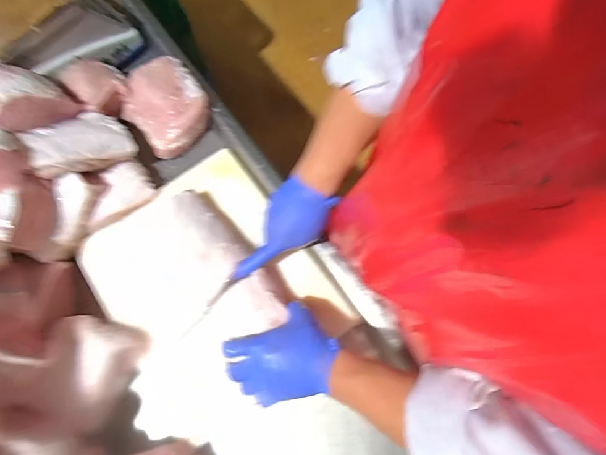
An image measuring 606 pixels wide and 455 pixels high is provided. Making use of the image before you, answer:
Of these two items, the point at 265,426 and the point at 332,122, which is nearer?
the point at 332,122

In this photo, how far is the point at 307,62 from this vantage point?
1.722 m

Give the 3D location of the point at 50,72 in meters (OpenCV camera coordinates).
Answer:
(-0.439, -0.270, 0.636)

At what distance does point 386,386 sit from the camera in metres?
0.389

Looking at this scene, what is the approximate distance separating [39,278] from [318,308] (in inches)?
16.56

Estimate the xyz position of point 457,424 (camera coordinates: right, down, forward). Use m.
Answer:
(0.131, 0.168, 0.327)

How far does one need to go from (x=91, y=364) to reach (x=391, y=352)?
0.427 meters

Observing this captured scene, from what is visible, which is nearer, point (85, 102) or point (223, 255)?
point (223, 255)

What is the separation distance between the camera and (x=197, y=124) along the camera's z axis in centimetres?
66.1

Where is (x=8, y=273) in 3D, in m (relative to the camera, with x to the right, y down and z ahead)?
(-0.418, 0.065, 0.516)

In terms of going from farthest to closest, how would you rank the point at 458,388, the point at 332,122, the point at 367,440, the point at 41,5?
1. the point at 41,5
2. the point at 367,440
3. the point at 332,122
4. the point at 458,388

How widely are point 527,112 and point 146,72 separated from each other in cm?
65.1

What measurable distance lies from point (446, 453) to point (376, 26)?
0.400 m

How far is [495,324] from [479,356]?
3.7 centimetres

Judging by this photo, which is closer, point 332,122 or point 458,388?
point 458,388

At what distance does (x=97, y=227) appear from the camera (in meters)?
0.595

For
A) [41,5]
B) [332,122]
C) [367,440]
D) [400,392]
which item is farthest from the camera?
[41,5]

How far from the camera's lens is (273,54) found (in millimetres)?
1719

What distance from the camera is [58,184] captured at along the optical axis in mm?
550

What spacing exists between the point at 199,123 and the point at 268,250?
0.289 metres

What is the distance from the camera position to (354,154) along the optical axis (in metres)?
0.445

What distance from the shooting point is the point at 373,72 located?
0.394 metres

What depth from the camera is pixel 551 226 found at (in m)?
0.193
